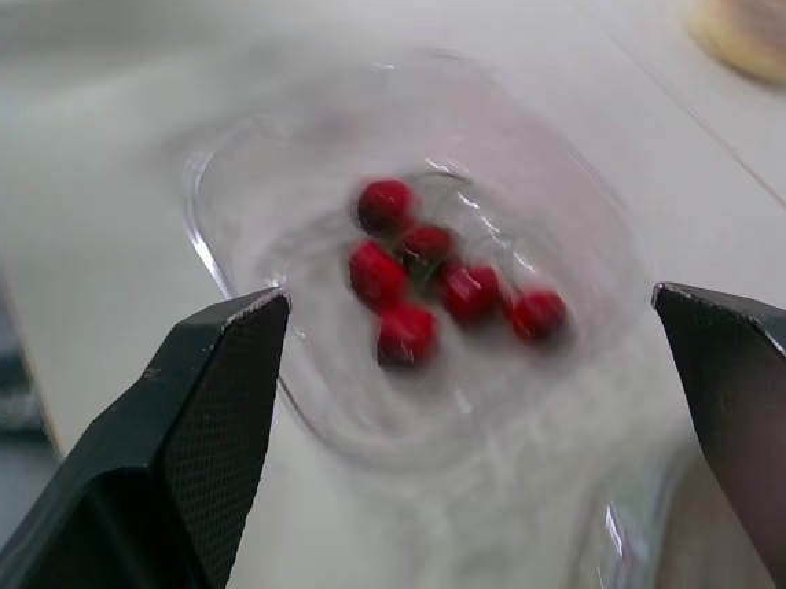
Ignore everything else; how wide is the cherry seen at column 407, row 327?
0.026 metres
